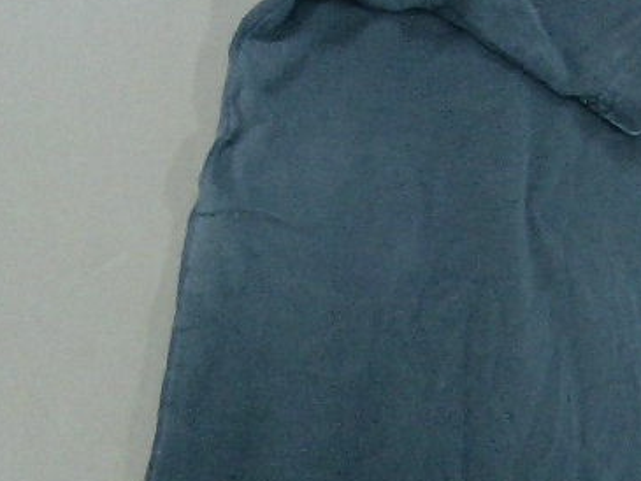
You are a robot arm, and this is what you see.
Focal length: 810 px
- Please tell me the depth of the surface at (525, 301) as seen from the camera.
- roughly 276 mm
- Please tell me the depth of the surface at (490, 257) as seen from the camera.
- roughly 276 mm
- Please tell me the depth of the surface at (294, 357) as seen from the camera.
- roughly 243 mm
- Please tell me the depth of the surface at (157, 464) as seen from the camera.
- roughly 223 mm
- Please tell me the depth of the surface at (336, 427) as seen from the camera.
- roughly 241 mm
